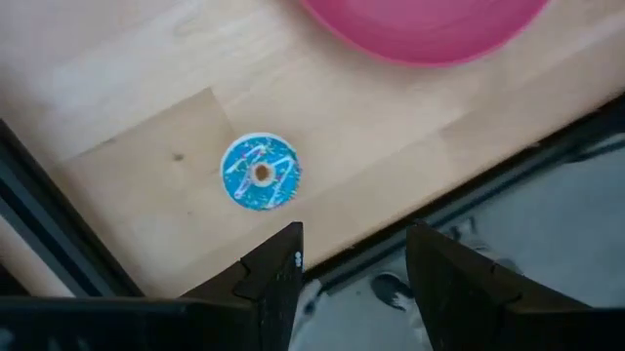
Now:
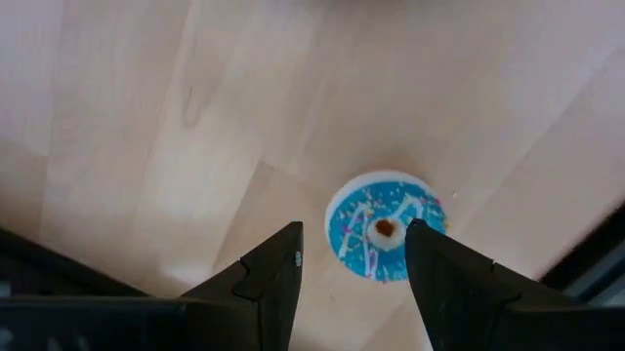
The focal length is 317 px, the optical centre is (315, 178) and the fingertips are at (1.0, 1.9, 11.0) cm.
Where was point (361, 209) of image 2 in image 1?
[259, 147]
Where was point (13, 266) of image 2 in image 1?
out of view
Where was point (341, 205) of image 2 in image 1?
[249, 138]
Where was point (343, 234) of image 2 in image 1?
[238, 157]
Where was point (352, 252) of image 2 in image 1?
[237, 172]
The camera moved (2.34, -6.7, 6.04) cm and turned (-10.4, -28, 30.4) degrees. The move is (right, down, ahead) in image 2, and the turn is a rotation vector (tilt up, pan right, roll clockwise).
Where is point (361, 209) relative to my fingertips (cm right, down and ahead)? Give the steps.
Same point in image 1: (259, 147)
Lens distortion: small
Corrected for the turn = (259, 147) rotated by (10.4, 28, -30.4) degrees = (386, 80)
Parallax in y = 80 - 209 = -129 px
Pixels from centre = 80 - 178 = -98 px
Depth = (focal length × move down - pixels from centre × move ahead) / parallax = (317 × (-6.7) - (-98) × 6.04) / (-129) = (-2123.9 - (-591.92)) / (-129) = -1531.98 / (-129) = 11.9 cm
Right of the camera = (x - centre x) × depth / focal length = (361 - 315) × 11.9 / 317 = 1.7 cm
Down from the camera = (y - centre y) × depth / focal length = (209 - 178) × 11.9 / 317 = 1.2 cm
From the fingertips = (right, down, depth) - fingertips = (1.7, 1.2, 11.9) - (1.0, 1.9, 11.0) = (0.7, -0.7, 0.9) cm
Between the fingers? maybe
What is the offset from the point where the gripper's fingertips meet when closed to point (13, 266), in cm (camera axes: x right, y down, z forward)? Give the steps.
Same point in image 1: out of view, so can't triangulate
Estimated depth ≈ 17.5 cm
Right of the camera ≈ -16.9 cm
Down from the camera ≈ 4.9 cm
From the fingertips = (right, down, depth) - fingertips = (-16.9, 4.9, 17.5) - (1.0, 1.9, 11.0) = (-17.9, 3.0, 6.5) cm
Between the fingers? no
